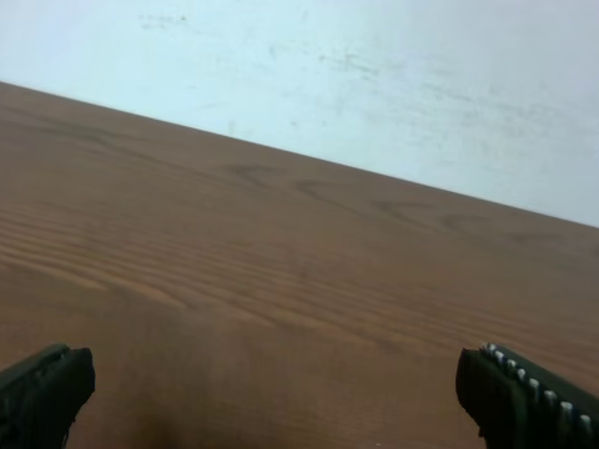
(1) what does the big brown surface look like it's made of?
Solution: it looks like wood, or at least something with a wood grain finish.
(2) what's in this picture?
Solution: a close view of a brown wood-grain surface with a pale, scuffed area above it and two dark gripper fingers at the bottom corners.
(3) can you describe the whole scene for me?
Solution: a brown surface with visible wood grain fills most of the view, and its upper edge slopes down to the right. above it is a pale, slightly marked surface that looks like a wall. dark gripper fingers poke in at the lower left and lower right, and nothing is between them.
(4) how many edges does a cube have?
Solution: a cube has 12 edges.
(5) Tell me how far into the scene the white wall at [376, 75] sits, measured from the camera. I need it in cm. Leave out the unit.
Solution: 56.1
